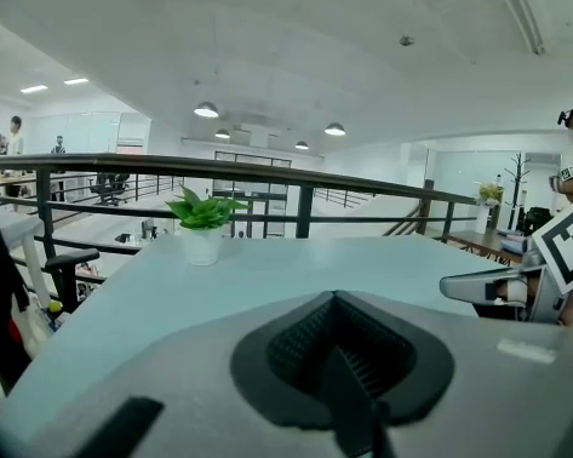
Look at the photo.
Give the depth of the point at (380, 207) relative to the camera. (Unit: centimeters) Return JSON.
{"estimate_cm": 267.4}
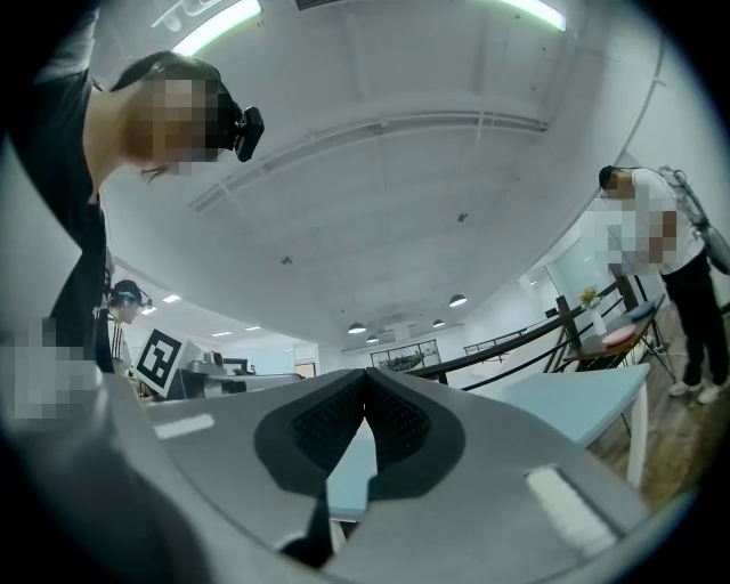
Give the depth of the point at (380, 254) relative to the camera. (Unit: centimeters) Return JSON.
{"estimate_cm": 419.9}
